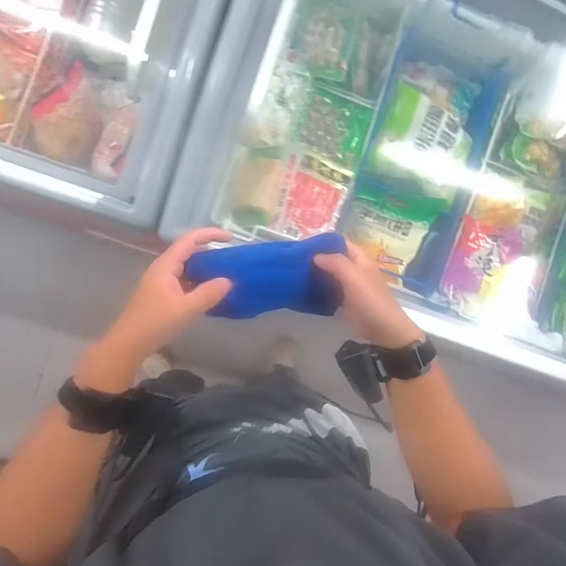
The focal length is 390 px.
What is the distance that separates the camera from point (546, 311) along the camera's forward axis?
1.033 meters

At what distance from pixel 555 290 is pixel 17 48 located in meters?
1.430

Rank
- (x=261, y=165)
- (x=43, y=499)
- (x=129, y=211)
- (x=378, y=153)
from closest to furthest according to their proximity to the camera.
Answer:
(x=43, y=499)
(x=129, y=211)
(x=261, y=165)
(x=378, y=153)

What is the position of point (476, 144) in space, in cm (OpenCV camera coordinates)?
(52.5, -37.5, 107.2)

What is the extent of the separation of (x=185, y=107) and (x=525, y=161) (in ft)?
2.924

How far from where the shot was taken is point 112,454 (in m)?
0.377

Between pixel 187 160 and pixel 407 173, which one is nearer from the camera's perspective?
pixel 187 160

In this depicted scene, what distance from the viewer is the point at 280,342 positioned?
1.494 metres

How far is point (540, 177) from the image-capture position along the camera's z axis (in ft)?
3.591

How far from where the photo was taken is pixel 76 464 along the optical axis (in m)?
0.355

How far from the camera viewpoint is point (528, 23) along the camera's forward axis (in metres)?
0.932

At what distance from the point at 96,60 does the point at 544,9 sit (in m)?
1.088

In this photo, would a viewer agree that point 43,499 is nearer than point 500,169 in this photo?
Yes

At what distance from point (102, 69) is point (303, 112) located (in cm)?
55.6

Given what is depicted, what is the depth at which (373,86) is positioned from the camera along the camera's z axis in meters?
1.048

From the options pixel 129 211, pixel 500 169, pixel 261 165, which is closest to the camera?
pixel 129 211

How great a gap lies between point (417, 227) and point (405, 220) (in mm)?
35

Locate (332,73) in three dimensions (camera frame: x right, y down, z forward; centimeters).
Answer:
(11.9, -50.0, 95.7)

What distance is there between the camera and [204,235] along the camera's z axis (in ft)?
1.264

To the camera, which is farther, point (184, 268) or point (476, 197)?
point (476, 197)

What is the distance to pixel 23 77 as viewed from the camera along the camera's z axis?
2.903 feet

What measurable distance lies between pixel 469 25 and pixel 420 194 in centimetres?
40.4

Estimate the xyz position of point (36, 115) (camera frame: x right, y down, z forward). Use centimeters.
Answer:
(-52.3, -35.3, 84.8)
